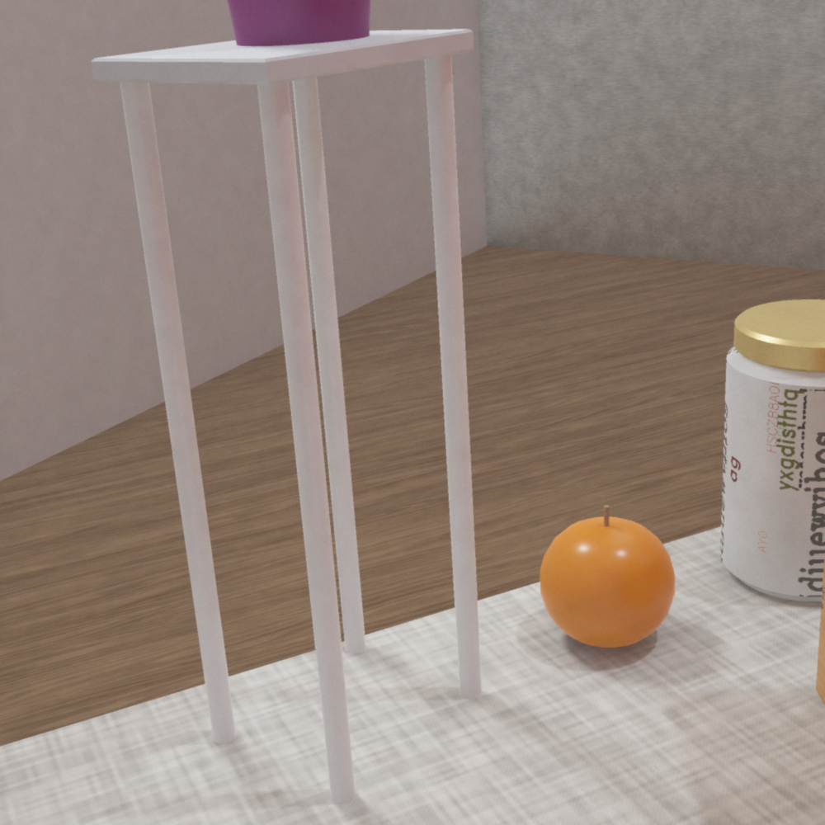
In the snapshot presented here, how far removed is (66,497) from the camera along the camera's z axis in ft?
8.441

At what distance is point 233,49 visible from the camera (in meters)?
0.432

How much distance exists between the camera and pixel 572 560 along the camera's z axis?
563mm

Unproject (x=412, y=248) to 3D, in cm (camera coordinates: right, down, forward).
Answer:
(-0.1, -54.7, 405.9)

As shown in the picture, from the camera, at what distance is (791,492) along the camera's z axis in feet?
1.933

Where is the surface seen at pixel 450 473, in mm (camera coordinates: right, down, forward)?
(16, 26, 513)

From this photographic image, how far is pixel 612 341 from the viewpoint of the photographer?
3.343 m

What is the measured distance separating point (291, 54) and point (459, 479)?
0.650ft

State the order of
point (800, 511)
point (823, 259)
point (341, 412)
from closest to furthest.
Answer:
1. point (341, 412)
2. point (800, 511)
3. point (823, 259)

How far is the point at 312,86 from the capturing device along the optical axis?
0.499 metres

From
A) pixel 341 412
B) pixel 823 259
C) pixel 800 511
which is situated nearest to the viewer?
pixel 341 412

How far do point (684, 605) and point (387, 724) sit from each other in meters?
0.174

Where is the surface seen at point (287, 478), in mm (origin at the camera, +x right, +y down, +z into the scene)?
(-267, 140, 2600)

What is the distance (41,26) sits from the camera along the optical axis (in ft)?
8.575

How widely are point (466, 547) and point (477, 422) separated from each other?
2315 millimetres

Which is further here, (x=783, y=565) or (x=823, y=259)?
(x=823, y=259)

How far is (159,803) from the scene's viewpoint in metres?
0.496

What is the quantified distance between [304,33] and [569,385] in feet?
8.663

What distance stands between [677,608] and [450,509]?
0.161 m

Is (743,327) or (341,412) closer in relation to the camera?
(341,412)

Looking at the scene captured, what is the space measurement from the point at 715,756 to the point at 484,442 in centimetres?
221.8

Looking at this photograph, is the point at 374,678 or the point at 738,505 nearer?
the point at 374,678

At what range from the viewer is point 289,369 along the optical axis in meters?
0.425
